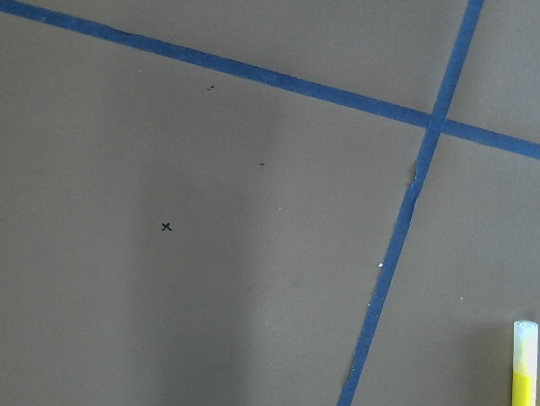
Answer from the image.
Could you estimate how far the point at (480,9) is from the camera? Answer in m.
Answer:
approx. 0.287 metres
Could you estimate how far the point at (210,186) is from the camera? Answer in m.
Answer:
approx. 0.313 metres
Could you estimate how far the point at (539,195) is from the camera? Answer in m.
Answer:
approx. 0.300 metres
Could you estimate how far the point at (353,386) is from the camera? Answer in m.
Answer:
approx. 0.326 metres
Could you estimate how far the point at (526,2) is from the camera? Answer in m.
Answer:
approx. 0.285 metres
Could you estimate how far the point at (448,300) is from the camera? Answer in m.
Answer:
approx. 0.313 metres
